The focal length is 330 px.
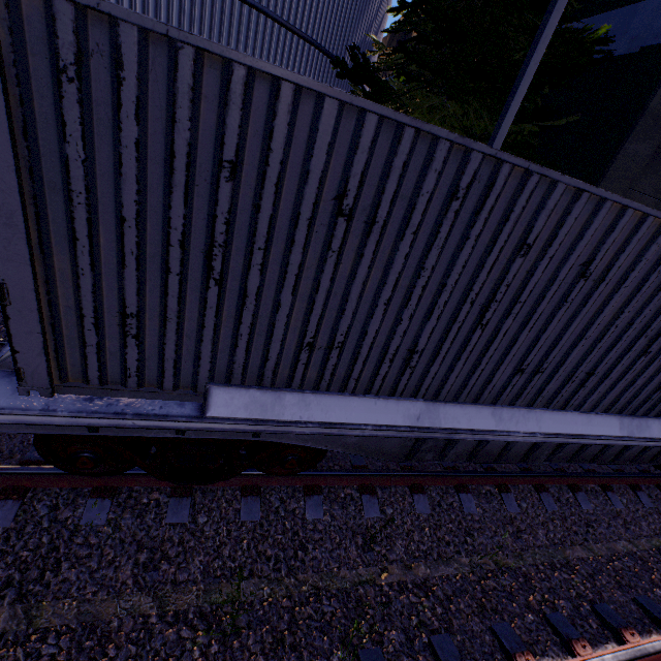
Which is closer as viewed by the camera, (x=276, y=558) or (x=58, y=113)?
(x=58, y=113)

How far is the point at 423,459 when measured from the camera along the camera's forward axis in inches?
163

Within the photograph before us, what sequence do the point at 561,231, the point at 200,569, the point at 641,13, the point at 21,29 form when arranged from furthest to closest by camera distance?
1. the point at 641,13
2. the point at 200,569
3. the point at 561,231
4. the point at 21,29

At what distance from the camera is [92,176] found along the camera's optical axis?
6.64ft

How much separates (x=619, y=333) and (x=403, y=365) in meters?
2.62

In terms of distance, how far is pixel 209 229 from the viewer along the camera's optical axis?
7.61ft

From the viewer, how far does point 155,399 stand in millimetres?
2949

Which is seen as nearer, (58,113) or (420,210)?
(58,113)

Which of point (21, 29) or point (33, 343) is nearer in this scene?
point (21, 29)

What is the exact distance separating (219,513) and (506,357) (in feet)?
11.9

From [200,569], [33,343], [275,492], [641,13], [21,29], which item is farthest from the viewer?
[641,13]

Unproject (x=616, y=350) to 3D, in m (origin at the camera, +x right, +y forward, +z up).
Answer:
(3.37, 3.90, -0.24)

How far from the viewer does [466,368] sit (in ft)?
11.8

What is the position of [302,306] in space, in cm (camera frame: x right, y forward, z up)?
(-24, 280, 21)

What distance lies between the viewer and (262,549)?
358 centimetres

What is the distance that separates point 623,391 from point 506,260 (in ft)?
10.2

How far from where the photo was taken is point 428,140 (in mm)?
2314

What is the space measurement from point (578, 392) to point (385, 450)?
2.60m

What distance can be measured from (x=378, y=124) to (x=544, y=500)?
19.4 feet

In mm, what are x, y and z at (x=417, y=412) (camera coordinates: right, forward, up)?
(952, 3604, -895)

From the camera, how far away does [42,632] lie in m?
2.67

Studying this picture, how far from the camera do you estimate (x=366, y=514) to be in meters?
4.21

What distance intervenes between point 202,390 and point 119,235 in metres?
1.45
